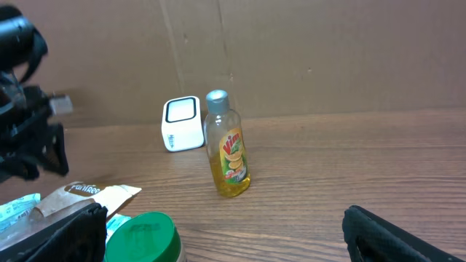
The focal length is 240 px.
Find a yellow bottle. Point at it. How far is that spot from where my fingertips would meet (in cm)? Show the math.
Where the fingertips would meet: at (230, 216), depth ≈ 9.5 cm
Yellow bottle: at (222, 123), depth ≈ 33.0 cm
Forward = object depth - fingertip depth = 33.0 - 9.5 = 23.5 cm
Right of the fingertips ≈ -1.1 cm
Down from the fingertips ≈ -4.4 cm
Straight-line distance = sqrt(forward^2 + right^2 + down^2) = sqrt(23.5^2 + (-1.1)^2 + (-4.4)^2) = 23.9 cm
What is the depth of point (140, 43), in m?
0.621
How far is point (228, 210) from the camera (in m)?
0.347
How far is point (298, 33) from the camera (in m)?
0.521
